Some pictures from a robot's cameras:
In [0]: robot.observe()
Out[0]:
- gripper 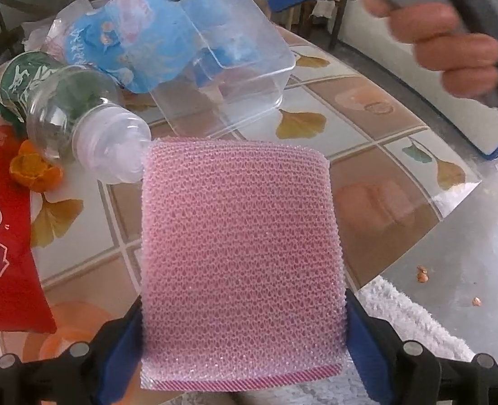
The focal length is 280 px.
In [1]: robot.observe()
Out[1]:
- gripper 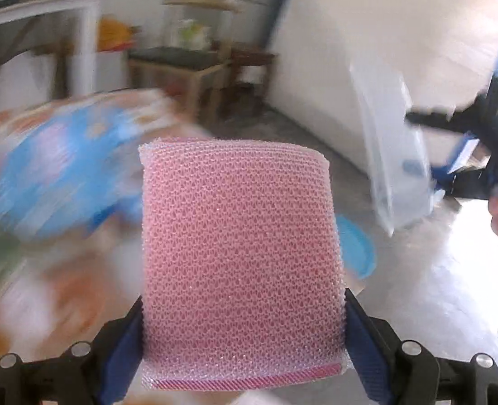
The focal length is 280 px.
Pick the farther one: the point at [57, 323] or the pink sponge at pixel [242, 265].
The point at [57, 323].
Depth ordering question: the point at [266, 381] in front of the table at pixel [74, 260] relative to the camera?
Yes.
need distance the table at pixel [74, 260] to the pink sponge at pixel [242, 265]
195 mm.
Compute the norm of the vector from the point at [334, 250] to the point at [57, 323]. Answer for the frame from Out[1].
207 mm.
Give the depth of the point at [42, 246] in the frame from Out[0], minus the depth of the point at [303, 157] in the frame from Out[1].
24 mm.
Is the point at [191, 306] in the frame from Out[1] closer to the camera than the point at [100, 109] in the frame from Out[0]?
Yes.
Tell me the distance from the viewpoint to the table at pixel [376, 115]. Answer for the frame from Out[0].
231 mm.
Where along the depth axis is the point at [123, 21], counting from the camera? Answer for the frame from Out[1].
1744 mm.
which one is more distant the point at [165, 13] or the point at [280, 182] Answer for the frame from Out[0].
The point at [165, 13].
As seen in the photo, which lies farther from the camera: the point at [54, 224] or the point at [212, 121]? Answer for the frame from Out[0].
The point at [212, 121].
